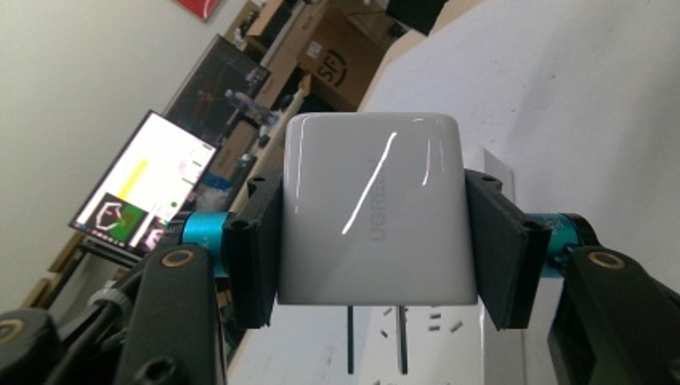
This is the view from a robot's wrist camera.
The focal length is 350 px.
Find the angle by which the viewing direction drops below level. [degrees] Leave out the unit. 21
